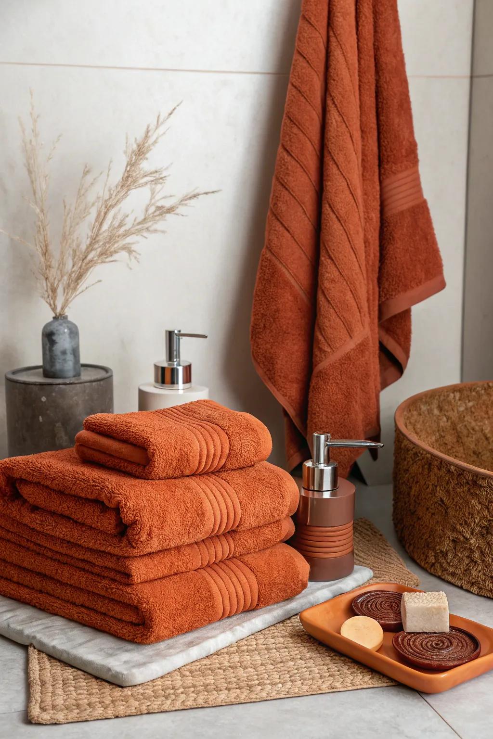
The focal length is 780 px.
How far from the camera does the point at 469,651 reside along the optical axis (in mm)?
695

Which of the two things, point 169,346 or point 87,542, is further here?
point 169,346

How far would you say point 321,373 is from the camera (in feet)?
3.43

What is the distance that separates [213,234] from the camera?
1.12 meters

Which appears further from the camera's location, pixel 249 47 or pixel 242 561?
pixel 249 47

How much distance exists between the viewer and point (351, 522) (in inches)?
34.2

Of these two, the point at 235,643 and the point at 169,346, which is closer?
the point at 235,643

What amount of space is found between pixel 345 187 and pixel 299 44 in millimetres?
202

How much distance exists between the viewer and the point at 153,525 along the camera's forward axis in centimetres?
67

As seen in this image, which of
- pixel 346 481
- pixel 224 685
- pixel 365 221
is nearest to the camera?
pixel 224 685

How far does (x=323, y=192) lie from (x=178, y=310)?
265 millimetres

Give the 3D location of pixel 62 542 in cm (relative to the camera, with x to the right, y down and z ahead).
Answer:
(-17, 16, 74)

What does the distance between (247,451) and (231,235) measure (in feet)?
1.49

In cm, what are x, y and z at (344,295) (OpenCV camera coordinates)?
(13, -10, 103)

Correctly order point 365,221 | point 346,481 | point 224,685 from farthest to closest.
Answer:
point 365,221 > point 346,481 > point 224,685

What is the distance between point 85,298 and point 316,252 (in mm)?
322

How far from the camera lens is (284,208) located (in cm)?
104

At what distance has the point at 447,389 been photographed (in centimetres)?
113

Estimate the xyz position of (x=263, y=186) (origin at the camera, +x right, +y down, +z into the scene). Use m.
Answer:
(0.02, -0.26, 1.13)

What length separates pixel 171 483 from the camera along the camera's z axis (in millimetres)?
711

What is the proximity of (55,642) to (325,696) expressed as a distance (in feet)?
0.81

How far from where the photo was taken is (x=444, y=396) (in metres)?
1.13

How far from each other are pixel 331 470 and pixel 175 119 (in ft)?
1.76
